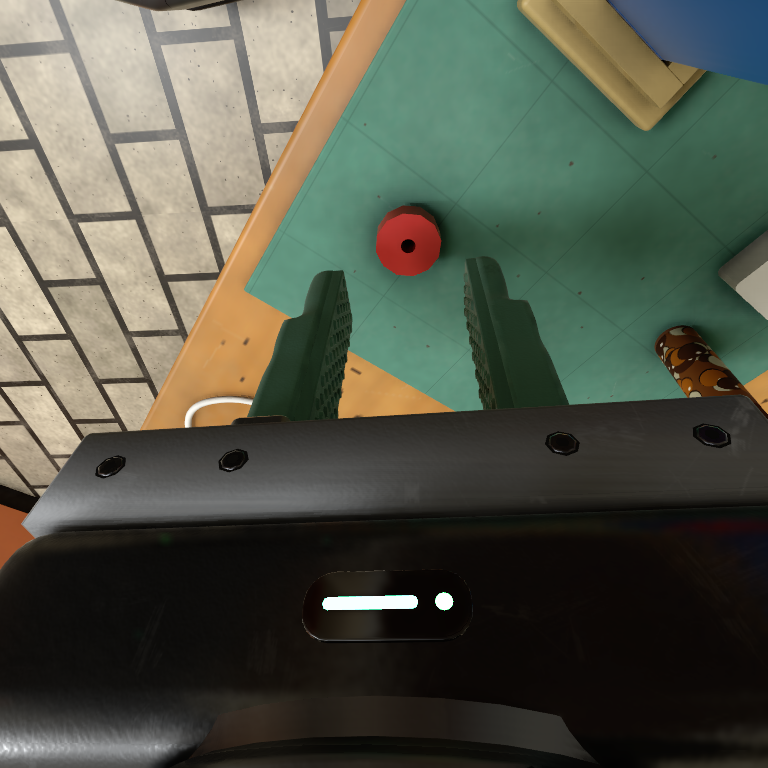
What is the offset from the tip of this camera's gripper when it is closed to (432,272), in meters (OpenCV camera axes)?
(0.014, -0.017, 0.046)

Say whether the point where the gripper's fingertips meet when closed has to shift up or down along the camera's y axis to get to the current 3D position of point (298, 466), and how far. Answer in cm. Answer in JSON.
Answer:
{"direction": "down", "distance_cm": 4.4}

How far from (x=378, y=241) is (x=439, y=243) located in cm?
2.4

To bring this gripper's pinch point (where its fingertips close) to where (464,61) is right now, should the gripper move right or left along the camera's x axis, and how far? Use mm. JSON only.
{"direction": "right", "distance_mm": 19}

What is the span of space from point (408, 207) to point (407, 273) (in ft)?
0.082

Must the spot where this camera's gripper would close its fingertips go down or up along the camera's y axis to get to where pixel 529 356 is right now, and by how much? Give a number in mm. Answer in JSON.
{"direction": "down", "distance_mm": 25}

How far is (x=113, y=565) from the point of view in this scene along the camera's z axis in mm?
62

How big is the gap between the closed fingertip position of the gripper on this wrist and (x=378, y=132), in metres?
0.061

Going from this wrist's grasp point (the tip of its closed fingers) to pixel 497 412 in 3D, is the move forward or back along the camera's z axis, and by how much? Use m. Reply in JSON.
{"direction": "back", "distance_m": 0.084}

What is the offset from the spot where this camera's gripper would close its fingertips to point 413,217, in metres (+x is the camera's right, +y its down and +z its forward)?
(0.004, -0.031, 0.018)

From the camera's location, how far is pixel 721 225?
18.9 cm

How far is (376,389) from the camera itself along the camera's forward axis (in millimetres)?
253

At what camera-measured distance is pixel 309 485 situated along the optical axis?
0.070 metres

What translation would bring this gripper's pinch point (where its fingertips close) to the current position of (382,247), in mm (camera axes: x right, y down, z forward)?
(-8, -22, 26)

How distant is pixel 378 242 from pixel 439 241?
2.4 cm

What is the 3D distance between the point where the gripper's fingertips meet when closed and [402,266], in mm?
34

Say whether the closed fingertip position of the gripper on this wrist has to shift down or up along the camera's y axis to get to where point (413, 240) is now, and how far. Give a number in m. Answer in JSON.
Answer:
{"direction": "up", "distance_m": 0.024}

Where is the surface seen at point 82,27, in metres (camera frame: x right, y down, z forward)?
(-0.523, -0.618, 0.829)

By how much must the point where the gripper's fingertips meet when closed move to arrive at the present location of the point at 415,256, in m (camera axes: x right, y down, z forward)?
(0.005, -0.019, 0.027)

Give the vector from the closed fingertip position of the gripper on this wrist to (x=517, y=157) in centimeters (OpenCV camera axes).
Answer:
(4.2, -5.2, 1.6)
